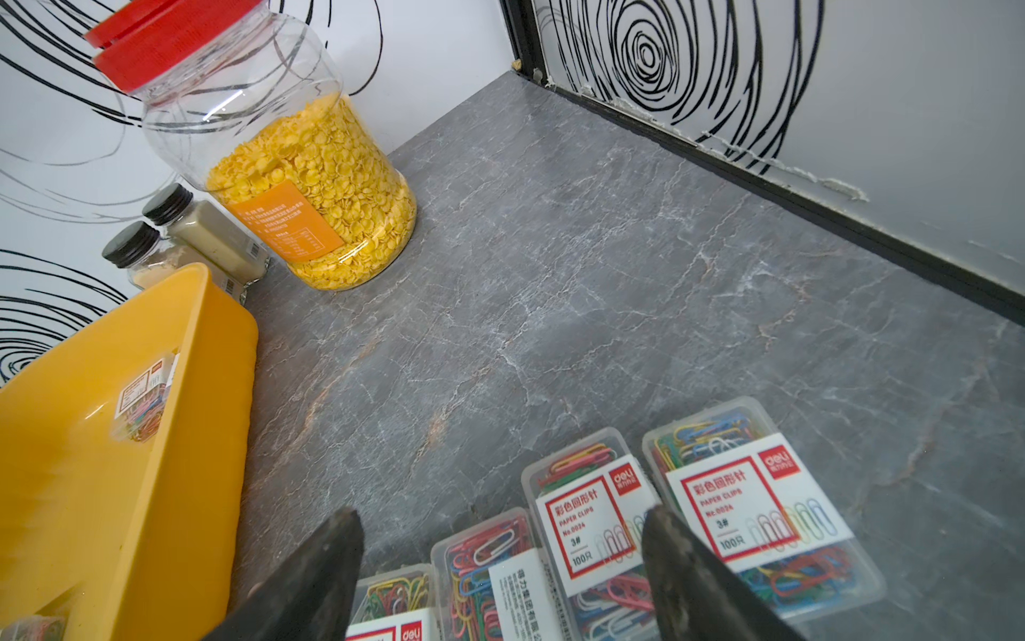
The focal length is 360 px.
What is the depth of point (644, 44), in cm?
33.1
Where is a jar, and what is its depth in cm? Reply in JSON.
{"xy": [251, 121], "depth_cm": 23.9}
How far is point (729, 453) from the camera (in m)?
0.146
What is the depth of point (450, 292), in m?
0.289
